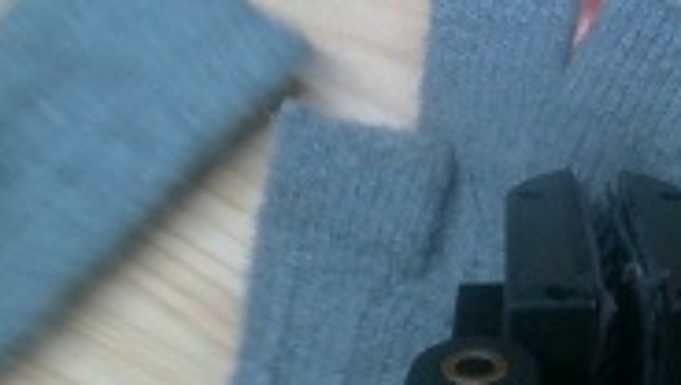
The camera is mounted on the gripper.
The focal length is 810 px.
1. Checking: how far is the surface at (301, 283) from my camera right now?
0.132 meters
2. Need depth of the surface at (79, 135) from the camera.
0.194 meters
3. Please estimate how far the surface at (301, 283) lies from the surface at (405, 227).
0.021 meters
